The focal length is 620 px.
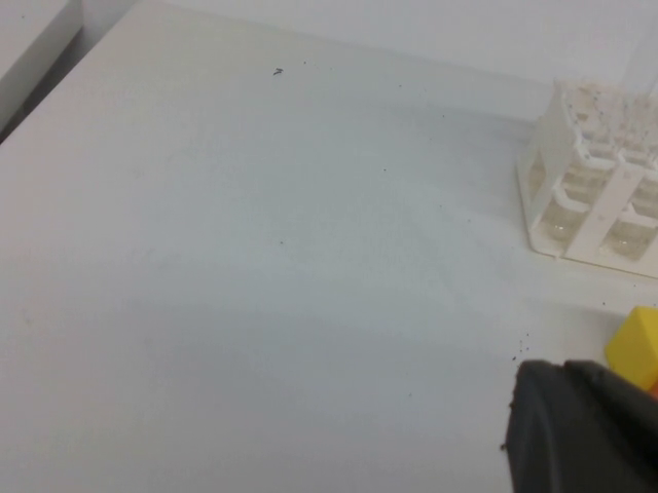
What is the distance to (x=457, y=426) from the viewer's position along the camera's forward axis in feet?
0.941

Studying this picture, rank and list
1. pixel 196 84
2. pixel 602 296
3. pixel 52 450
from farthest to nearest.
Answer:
pixel 196 84
pixel 602 296
pixel 52 450

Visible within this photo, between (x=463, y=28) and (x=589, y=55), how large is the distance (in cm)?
12.5

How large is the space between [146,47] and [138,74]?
0.058 meters

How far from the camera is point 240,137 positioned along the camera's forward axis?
0.464 meters

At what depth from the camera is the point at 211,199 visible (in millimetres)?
397

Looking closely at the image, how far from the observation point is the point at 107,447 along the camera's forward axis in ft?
0.839

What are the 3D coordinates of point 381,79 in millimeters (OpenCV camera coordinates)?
(55, -162, 578)

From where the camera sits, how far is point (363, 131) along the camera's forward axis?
0.492 metres

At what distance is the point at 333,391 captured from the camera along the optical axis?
29.1 centimetres

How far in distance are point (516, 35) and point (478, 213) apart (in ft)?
0.895

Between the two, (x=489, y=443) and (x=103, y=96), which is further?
(x=103, y=96)

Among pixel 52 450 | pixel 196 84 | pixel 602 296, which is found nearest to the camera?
pixel 52 450

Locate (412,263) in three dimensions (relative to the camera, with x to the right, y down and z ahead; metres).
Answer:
(0.054, 0.005, 0.370)

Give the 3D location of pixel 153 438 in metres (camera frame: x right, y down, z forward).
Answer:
(-0.070, 0.076, 0.259)

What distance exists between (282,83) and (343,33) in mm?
127

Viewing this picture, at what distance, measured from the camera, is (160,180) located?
1.336 ft

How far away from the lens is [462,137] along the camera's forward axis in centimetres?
50.6

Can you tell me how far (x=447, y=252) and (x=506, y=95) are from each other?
265 mm

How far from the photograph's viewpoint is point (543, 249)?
16.16 inches

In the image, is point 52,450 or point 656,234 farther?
point 656,234

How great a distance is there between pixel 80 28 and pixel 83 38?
13mm

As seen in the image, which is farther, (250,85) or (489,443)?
(250,85)
